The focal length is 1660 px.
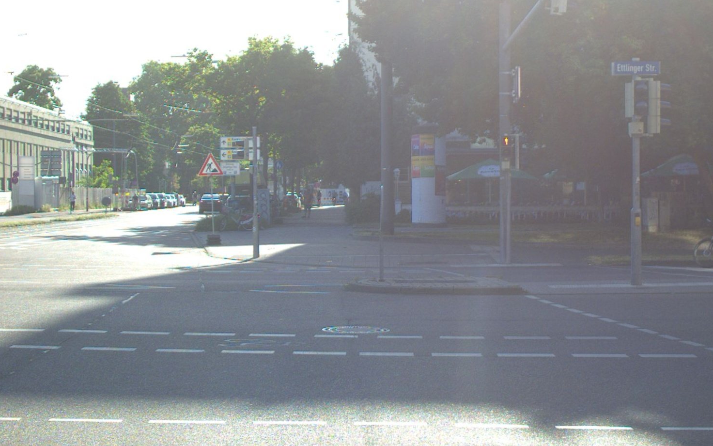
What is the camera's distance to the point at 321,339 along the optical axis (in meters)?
18.0

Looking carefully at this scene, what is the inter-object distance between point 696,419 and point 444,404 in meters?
1.91

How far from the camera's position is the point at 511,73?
46.2 meters

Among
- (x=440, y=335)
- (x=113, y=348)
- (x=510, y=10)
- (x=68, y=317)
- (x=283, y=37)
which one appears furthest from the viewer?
(x=283, y=37)

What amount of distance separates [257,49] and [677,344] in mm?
59679

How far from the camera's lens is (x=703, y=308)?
2192cm

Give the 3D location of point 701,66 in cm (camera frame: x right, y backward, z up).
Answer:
(893, -4286, 401)

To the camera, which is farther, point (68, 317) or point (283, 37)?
point (283, 37)

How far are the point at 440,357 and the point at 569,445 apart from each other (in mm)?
5452

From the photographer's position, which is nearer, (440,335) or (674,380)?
(674,380)

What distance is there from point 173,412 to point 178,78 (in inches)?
2654

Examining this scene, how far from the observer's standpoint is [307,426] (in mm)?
11363

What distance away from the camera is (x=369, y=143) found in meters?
72.6

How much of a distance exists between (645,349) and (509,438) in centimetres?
637

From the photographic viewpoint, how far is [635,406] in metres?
12.8

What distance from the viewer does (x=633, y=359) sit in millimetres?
16258

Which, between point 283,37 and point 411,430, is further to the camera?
point 283,37

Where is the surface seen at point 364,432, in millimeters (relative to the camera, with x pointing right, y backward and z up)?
(54, -11116, -1390)

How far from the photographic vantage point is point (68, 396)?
12881 mm

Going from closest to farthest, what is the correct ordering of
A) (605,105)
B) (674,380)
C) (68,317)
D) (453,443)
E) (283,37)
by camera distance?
1. (453,443)
2. (674,380)
3. (68,317)
4. (605,105)
5. (283,37)

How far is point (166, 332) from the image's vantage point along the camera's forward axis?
18.4 m

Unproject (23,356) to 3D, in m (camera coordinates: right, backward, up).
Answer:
(-3.14, -15.69, -1.25)

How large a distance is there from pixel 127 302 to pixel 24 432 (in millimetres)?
11874
